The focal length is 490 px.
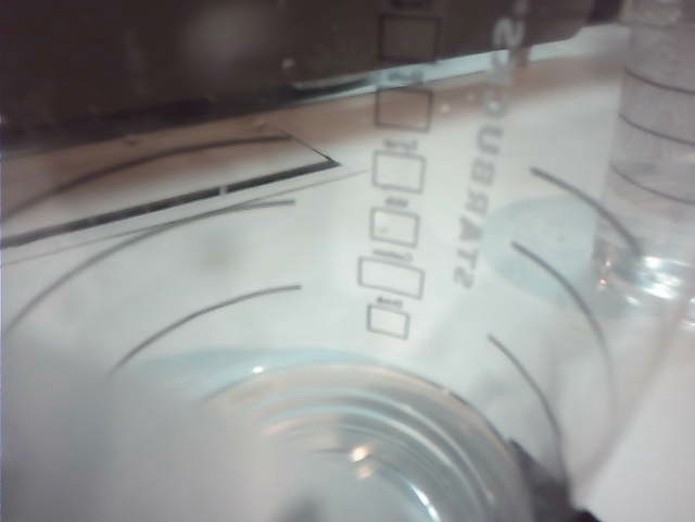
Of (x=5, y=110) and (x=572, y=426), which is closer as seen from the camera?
(x=572, y=426)

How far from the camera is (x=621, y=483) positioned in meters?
0.12

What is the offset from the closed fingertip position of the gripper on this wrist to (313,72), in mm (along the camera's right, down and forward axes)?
(-27, -195, 314)

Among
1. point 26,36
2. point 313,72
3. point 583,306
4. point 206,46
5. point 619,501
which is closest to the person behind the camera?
point 619,501

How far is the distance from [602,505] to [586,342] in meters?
0.06

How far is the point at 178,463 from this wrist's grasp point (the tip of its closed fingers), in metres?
0.05

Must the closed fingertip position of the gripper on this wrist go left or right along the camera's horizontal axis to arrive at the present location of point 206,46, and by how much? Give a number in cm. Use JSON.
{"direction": "left", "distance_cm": 9.9}

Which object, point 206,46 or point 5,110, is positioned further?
point 206,46

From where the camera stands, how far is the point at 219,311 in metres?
0.18

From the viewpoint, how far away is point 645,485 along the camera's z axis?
0.12 meters

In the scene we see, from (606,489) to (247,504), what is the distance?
0.285 feet

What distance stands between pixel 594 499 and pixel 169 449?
108 mm

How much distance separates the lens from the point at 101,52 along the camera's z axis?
1.074 ft

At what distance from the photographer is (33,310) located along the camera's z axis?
183 millimetres

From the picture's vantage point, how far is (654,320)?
173mm

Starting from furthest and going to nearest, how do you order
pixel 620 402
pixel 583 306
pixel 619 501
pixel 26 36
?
pixel 26 36 > pixel 583 306 > pixel 620 402 > pixel 619 501

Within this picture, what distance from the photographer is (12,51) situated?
0.996 ft

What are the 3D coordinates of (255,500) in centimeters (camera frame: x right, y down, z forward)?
(-2.4, 5.8, 12.0)

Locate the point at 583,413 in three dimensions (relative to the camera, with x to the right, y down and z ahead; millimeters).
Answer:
(64, 43, 140)

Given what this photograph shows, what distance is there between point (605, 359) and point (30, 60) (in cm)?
35.9

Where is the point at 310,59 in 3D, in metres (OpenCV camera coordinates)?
(-0.038, -0.165, 0.403)

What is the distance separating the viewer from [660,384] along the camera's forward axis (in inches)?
5.83

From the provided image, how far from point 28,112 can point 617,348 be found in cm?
36.5

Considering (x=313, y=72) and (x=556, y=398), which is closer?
(x=556, y=398)

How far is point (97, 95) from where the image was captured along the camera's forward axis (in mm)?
340

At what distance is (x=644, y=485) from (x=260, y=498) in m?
0.09
